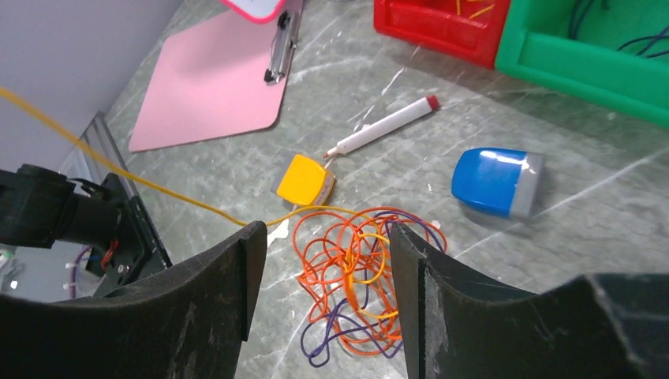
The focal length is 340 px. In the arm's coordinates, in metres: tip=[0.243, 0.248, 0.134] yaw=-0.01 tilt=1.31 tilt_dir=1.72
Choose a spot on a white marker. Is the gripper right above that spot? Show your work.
White marker: pixel (426, 106)
Going straight down, the gripper lands at: (418, 272)
Offset right in the picture ≈ 0.023 m
Offset up in the picture ≈ 0.129 m
Picture right, in the arm's axes = (cos(yaw), sin(yaw)) = (cos(-0.01), sin(-0.01)) = (1.000, -0.010)
Picture up, in the arm's axes = (-sin(yaw), cos(yaw)) = (0.010, 1.000)
Move = offset right × picture right + offset up × picture up = 0.023 × (1.000, -0.010) + 0.129 × (0.010, 1.000) = (0.024, 0.129) m
Target = tip + move = (0.243, 0.248) + (0.024, 0.129) = (0.267, 0.377) m
Length of the move = √(0.024² + 0.129²) = 0.131 m
Lined up (within 0.02 m)? 0.131 ≥ 0.02, so no
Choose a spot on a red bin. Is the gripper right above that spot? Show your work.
Red bin: pixel (421, 21)
Going straight down, the gripper lands at: (418, 272)
Offset right in the picture ≈ 0.034 m
Offset up in the picture ≈ 0.184 m
Picture right, in the arm's axes = (cos(yaw), sin(yaw)) = (cos(-0.01), sin(-0.01)) = (1.000, -0.010)
Picture up, in the arm's axes = (-sin(yaw), cos(yaw)) = (0.010, 1.000)
Move = offset right × picture right + offset up × picture up = 0.034 × (1.000, -0.010) + 0.184 × (0.010, 1.000) = (0.036, 0.184) m
Target = tip + move = (0.243, 0.248) + (0.036, 0.184) = (0.279, 0.432) m
Length of the move = √(0.036² + 0.184²) = 0.187 m
Lined up (within 0.02 m)? 0.187 ≥ 0.02, so no
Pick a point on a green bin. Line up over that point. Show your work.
Green bin: pixel (581, 67)
Going straight down, the gripper lands at: (418, 272)
Offset right in the picture ≈ 0.121 m
Offset up in the picture ≈ 0.100 m
Picture right, in the arm's axes = (cos(yaw), sin(yaw)) = (cos(-0.01), sin(-0.01)) = (1.000, -0.010)
Picture up, in the arm's axes = (-sin(yaw), cos(yaw)) = (0.010, 1.000)
Move = offset right × picture right + offset up × picture up = 0.121 × (1.000, -0.010) + 0.100 × (0.010, 1.000) = (0.122, 0.099) m
Target = tip + move = (0.243, 0.248) + (0.122, 0.099) = (0.365, 0.347) m
Length of the move = √(0.122² + 0.099²) = 0.157 m
Lined up to begin with (within 0.02 m)? 0.157 ≥ 0.02, so no
